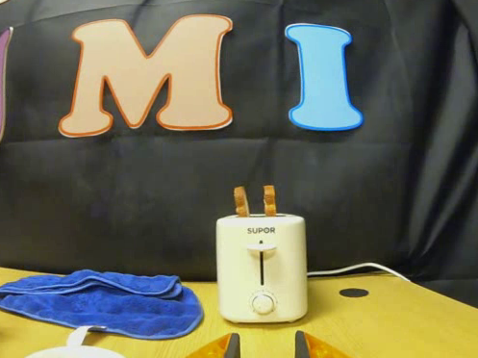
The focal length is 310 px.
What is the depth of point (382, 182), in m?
0.696
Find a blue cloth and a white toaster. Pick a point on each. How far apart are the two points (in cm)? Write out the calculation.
Blue cloth: at (143, 305), depth ≈ 46.6 cm
White toaster: at (259, 241), depth ≈ 44.3 cm
Difference in the image plane ≈ 23.7 cm
Depth difference = 46.6 - 44.3 = 2.3 cm
Total distance = √(difference in the image plane² + depth difference²) = √(23.7² + 2.3²) = 23.8 cm
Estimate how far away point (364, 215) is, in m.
0.705
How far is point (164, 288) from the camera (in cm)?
53.9
